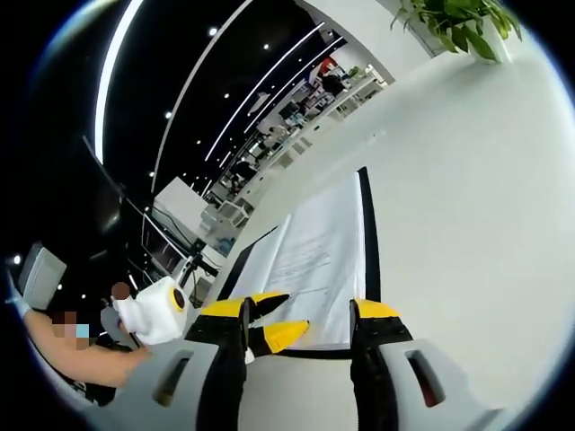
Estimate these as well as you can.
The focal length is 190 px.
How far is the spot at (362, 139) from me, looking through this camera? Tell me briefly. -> 18.3 in or so.
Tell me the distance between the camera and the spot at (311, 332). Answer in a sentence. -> It's roughly 6.6 in from the lens.
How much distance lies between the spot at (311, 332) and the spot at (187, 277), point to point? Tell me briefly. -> 24.9 in or so.
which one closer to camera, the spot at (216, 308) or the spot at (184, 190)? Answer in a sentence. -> Pretty sure it's the spot at (216, 308).
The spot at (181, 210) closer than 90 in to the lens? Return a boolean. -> false
